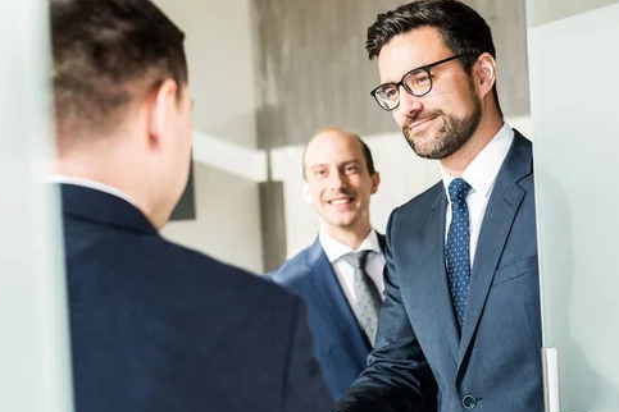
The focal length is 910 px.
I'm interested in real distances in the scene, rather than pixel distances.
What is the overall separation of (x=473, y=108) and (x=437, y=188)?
0.17 meters

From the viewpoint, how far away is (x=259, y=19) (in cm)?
151

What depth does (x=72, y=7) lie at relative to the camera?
4.06 ft

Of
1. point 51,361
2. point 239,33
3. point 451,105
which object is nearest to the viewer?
point 51,361

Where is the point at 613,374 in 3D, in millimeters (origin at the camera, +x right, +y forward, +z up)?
(638, 1911, -354)

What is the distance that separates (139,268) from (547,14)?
1.02 meters

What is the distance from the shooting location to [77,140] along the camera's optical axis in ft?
4.04

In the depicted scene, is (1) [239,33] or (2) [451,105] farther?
(2) [451,105]

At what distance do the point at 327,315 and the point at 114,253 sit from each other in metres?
0.44

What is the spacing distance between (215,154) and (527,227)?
0.74 m

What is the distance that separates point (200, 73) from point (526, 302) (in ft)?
2.78

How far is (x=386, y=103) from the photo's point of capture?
1632 mm

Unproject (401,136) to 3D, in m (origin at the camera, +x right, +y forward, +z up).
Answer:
(0.17, 1.65, 0.13)

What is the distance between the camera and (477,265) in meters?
1.77

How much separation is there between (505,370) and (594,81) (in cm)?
62

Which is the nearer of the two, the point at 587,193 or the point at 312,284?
the point at 312,284

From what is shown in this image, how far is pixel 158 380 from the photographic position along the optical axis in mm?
1240

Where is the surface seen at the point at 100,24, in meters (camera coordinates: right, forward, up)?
(-0.28, 1.25, 0.25)

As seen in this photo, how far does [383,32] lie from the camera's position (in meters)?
1.65

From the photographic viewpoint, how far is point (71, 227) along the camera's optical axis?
1250mm

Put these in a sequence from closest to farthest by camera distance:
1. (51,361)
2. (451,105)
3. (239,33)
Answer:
1. (51,361)
2. (239,33)
3. (451,105)

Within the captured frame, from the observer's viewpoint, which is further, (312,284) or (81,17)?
(312,284)

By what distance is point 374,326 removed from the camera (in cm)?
163
